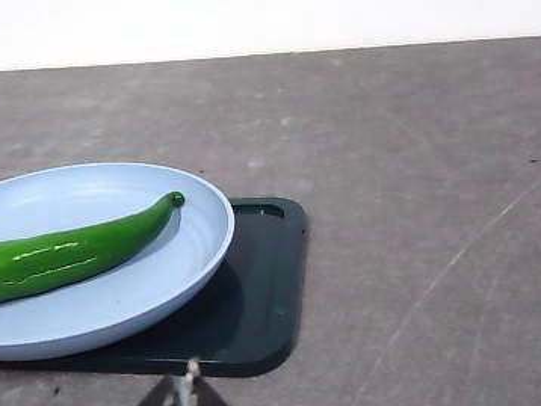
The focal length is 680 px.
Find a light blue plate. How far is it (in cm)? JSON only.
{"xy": [186, 257], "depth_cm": 39.0}
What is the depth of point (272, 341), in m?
0.32
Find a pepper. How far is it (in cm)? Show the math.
Position in the image: (41, 260)
Endpoints: (36, 235), (51, 290)
Size in the image = sqrt((51 - 36)**2 + (290 - 235)**2) = 57 px
Physical size ~ 3.1 cm
Distance from the camera = focal length * physical size / size in the image = 680 * 3.1 / 57 = 37.0 cm
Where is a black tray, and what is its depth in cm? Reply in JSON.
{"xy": [268, 295], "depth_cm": 35.7}
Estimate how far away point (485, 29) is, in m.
0.67
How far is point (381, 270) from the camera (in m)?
0.37
